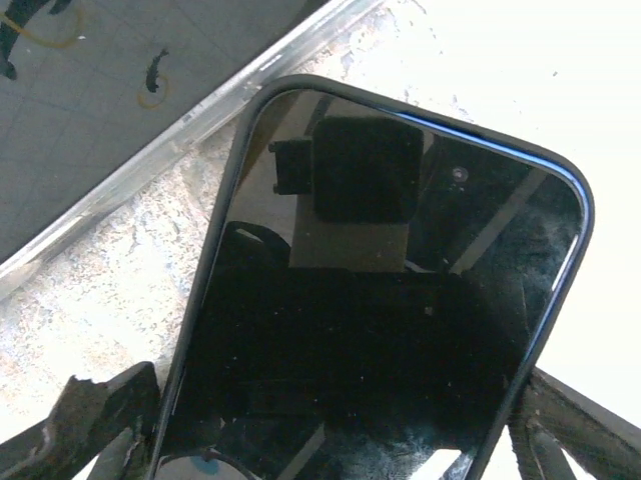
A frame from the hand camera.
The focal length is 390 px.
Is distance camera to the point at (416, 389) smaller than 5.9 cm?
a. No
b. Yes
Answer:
a
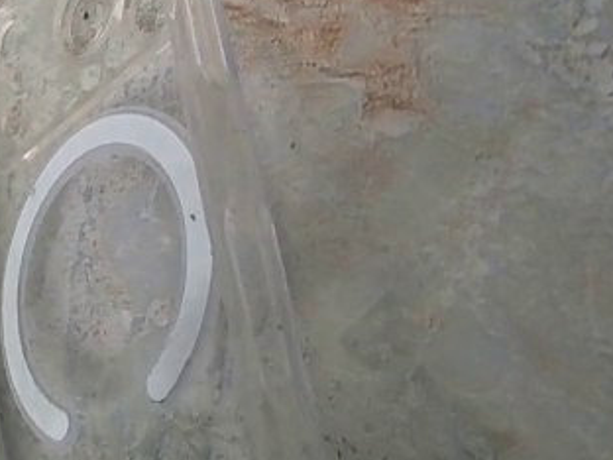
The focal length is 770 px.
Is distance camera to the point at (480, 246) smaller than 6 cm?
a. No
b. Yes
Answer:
a
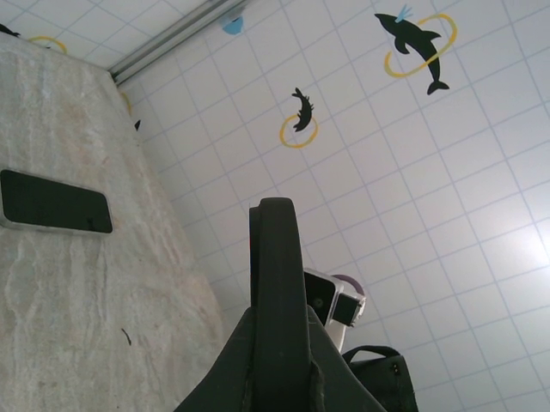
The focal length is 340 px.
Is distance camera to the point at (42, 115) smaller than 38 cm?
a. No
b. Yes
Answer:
a
